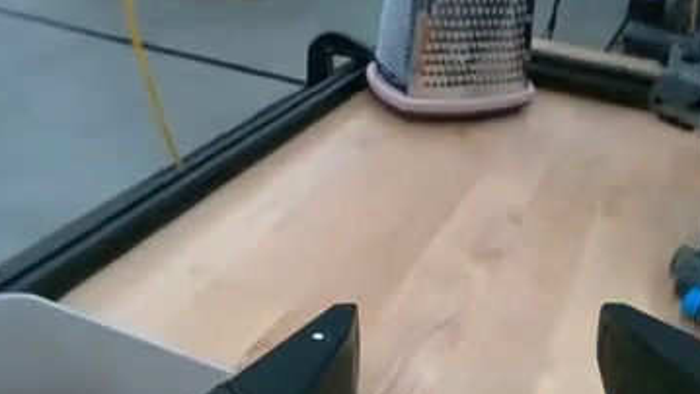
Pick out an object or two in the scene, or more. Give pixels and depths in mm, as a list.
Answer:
- white bin (82, 344): 233 mm

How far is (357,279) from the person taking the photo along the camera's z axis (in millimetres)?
378

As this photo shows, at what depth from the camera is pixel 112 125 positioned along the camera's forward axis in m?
2.474

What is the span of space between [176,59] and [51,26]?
0.852 m

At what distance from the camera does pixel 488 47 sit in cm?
56.0

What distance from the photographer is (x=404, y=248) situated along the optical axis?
406 mm

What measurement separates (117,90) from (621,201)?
2628mm

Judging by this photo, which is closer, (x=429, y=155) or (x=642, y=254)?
(x=642, y=254)

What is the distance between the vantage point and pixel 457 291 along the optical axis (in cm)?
36.9

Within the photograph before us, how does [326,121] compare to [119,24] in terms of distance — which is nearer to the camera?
[326,121]

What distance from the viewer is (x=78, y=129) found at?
7.977ft

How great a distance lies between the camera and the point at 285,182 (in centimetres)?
47.6

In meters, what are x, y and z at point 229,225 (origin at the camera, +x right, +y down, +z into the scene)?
(-0.078, 0.019, 0.426)

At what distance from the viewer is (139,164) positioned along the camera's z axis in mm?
2223

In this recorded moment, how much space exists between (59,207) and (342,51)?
62.26 inches

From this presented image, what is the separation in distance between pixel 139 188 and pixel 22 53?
3050mm

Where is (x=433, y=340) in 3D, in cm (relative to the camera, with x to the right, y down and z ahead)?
(4.5, 7.7, 33.4)

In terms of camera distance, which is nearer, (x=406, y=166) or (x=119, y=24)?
(x=406, y=166)
